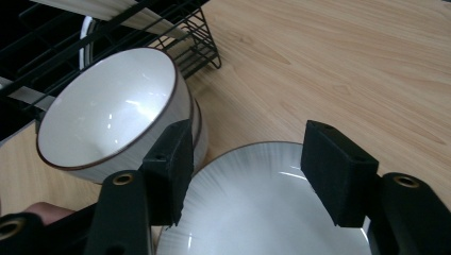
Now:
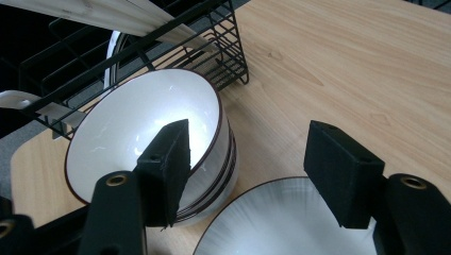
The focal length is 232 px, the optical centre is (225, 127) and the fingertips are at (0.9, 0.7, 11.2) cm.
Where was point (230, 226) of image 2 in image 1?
[201, 193]
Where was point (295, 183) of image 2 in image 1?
[259, 148]
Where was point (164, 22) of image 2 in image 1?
[128, 7]
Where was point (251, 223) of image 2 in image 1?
[221, 190]
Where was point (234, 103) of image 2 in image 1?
[208, 86]
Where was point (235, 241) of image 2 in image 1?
[209, 209]
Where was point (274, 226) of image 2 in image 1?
[243, 191]
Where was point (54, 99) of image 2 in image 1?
[26, 83]
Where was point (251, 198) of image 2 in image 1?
[219, 165]
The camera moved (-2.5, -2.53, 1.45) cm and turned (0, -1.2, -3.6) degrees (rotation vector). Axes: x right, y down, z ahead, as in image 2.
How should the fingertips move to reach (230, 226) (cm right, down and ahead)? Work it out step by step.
Same point in image 1: (201, 193)
Lens distortion: small
Corrected for the turn = (201, 193) rotated by (0, 1.2, 3.6) degrees = (202, 191)
Disparity in y = 191 - 226 = -35 px
Pixels from centre = 191 - 127 = 64 px
Depth = (focal length * move down - pixels from centre * move ahead) / disparity = (232 * (-2.53) - 64 * 1.45) / (-35) = (-586.96 - 92.8) / (-35) = -679.76 / (-35) = 19.4 cm
Right of the camera = (x - centre x) * depth / focal length = (230 - 225) * 19.4 / 232 = 0.4 cm
Down from the camera = (y - centre y) * depth / focal length = (226 - 127) * 19.4 / 232 = 8.3 cm
From the fingertips = (right, down, depth) - fingertips = (0.4, 8.3, 19.4) - (0.9, 0.7, 11.2) = (-0.5, 7.6, 8.2) cm
Would closing now pinch that exact spot? no
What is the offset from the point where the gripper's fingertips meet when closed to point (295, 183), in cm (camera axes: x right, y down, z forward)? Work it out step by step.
Same point in image 1: (259, 148)
Lens distortion: small
Corrected for the turn = (259, 148) rotated by (0, 1.2, 3.6) degrees = (263, 150)
Disparity in y = 150 - 183 = -33 px
Pixels from centre = 150 - 127 = 23 px
Depth = (focal length * move down - pixels from centre * move ahead) / disparity = (232 * (-2.53) - 23 * 1.45) / (-33) = (-586.96 - 33.35) / (-33) = -620.31 / (-33) = 18.8 cm
Right of the camera = (x - centre x) * depth / focal length = (295 - 225) * 18.8 / 232 = 5.7 cm
Down from the camera = (y - centre y) * depth / focal length = (183 - 127) * 18.8 / 232 = 4.5 cm
From the fingertips = (right, down, depth) - fingertips = (5.7, 4.5, 18.8) - (0.9, 0.7, 11.2) = (4.8, 3.8, 7.6) cm
Would closing now pinch that exact spot? no
